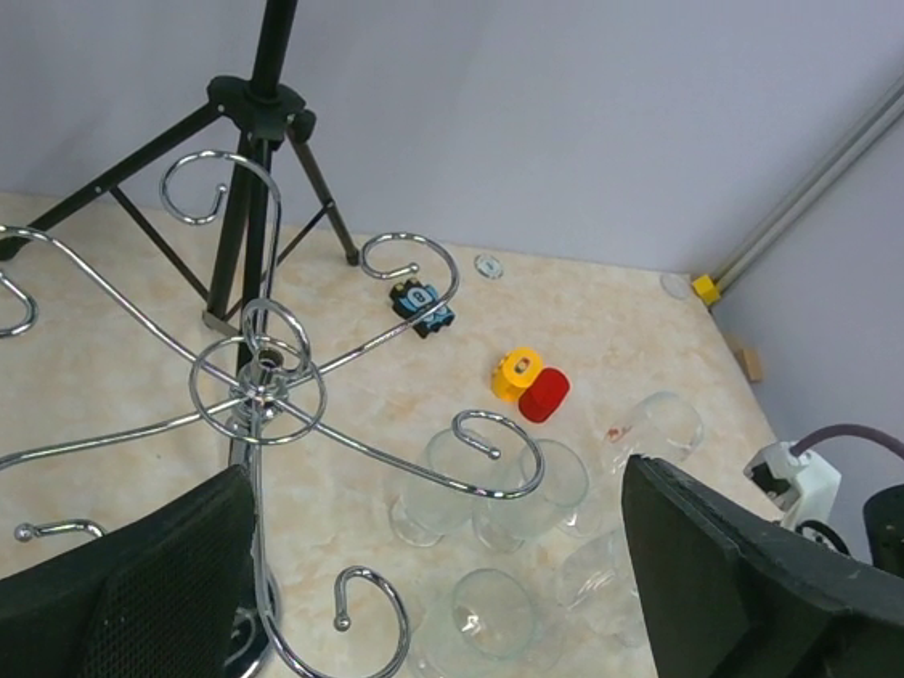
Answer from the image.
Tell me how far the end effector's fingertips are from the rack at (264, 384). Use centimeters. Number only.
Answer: 16.9
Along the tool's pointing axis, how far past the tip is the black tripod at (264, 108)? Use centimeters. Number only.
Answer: 37.5
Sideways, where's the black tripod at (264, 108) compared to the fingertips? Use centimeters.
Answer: left 12.8
